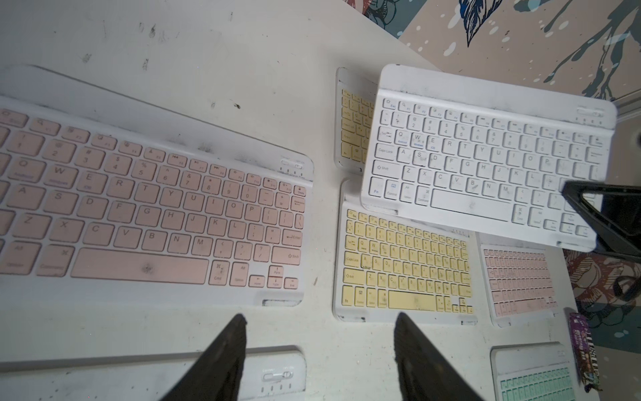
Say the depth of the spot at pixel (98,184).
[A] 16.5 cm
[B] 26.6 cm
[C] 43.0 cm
[A]
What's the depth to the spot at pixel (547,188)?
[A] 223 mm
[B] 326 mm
[A]
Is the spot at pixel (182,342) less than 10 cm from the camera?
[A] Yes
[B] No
[B]
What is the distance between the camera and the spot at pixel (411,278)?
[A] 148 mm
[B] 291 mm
[B]
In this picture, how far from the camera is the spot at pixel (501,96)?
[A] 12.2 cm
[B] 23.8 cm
[B]
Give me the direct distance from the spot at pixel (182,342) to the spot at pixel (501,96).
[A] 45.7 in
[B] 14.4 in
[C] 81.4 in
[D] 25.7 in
[B]
